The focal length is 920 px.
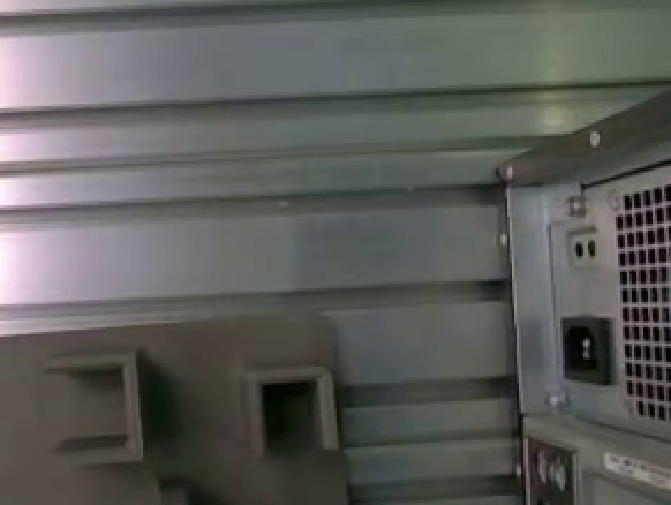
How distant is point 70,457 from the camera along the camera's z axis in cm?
31.5

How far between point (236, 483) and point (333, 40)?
18.4cm

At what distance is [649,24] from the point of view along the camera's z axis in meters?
0.410

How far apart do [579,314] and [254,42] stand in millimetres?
166

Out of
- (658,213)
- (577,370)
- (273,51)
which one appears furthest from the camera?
(273,51)

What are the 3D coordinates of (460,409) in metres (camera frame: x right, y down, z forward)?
(0.049, 0.064, 0.383)

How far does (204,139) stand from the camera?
37.1cm

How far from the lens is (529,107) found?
1.304 feet

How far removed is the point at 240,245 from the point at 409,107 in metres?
0.090

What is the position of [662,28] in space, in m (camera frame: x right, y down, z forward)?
(0.135, -0.093, 0.411)

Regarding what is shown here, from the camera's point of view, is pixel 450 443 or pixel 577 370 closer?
pixel 577 370

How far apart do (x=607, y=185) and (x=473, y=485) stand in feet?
0.439

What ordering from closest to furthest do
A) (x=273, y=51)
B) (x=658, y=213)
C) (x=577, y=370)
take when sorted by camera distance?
(x=658, y=213) < (x=577, y=370) < (x=273, y=51)

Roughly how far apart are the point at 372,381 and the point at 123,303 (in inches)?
4.17

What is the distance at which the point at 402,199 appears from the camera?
385 mm

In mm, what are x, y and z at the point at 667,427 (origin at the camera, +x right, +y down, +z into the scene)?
(101, 55, 301)

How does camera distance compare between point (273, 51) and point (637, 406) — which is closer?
point (637, 406)

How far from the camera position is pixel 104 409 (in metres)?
0.349

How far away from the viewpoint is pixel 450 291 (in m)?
0.387

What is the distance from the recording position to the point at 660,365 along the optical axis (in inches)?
11.99

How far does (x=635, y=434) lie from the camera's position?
31.9cm

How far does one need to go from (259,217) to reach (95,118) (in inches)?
3.08

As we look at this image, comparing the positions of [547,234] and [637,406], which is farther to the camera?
[547,234]
